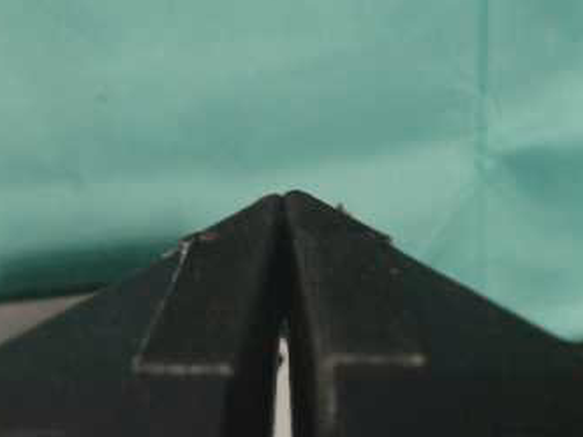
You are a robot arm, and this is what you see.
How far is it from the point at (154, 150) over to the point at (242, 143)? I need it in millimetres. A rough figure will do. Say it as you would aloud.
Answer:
Thirty-two millimetres.
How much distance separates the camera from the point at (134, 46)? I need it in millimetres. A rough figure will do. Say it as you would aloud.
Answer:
Four hundred millimetres.
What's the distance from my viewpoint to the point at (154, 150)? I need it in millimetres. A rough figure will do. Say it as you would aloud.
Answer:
Four hundred seventeen millimetres.
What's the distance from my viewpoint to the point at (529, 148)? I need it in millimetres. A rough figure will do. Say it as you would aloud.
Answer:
Four hundred thirty-one millimetres.
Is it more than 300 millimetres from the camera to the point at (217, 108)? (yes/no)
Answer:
Yes.
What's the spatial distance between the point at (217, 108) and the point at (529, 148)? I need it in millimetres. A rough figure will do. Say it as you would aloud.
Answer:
One hundred nineteen millimetres.
